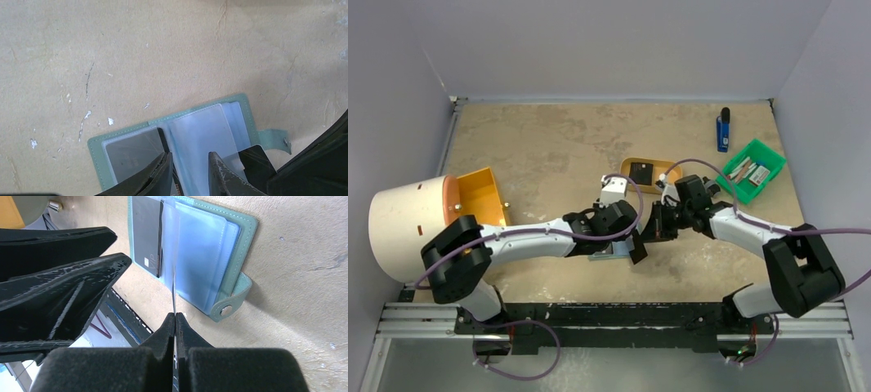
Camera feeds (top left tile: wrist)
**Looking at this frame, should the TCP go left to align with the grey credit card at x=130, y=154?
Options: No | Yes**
Yes

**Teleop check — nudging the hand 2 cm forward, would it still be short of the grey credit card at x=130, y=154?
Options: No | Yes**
Yes

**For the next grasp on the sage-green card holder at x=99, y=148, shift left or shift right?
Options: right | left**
left

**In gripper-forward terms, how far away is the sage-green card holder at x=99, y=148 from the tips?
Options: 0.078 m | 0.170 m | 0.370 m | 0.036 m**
0.036 m

